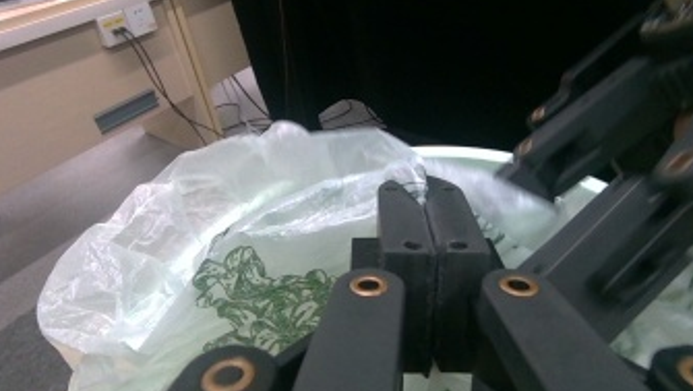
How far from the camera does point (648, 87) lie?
141 mm

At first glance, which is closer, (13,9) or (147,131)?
(13,9)

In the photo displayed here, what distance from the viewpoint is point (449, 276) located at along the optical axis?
0.079 m

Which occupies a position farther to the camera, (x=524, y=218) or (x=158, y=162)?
(x=158, y=162)

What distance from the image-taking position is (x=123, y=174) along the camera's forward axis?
187.3cm

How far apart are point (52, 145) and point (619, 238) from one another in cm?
156.3

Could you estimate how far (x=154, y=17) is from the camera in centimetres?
138.9

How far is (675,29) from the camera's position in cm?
12.9

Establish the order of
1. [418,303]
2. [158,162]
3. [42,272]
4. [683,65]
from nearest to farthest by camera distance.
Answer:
1. [418,303]
2. [683,65]
3. [42,272]
4. [158,162]

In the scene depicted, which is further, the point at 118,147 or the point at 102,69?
the point at 118,147

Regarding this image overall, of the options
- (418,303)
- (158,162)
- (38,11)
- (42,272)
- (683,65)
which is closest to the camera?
(418,303)

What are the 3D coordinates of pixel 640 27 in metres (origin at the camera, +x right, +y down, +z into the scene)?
(0.101, -0.058, 0.148)

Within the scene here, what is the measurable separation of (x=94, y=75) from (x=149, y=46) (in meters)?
0.188

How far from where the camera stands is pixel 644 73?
5.52 inches

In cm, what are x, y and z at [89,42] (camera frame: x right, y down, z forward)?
(-72.9, -43.7, 130.2)

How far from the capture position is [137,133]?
84.32 inches

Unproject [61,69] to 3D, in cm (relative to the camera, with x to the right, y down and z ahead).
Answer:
(-79.3, -35.2, 127.7)

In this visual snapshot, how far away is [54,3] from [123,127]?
0.392 m

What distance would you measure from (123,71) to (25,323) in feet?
2.574

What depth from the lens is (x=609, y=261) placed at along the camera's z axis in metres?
0.077

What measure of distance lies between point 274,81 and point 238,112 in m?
0.506

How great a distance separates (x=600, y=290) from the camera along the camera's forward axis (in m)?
0.078
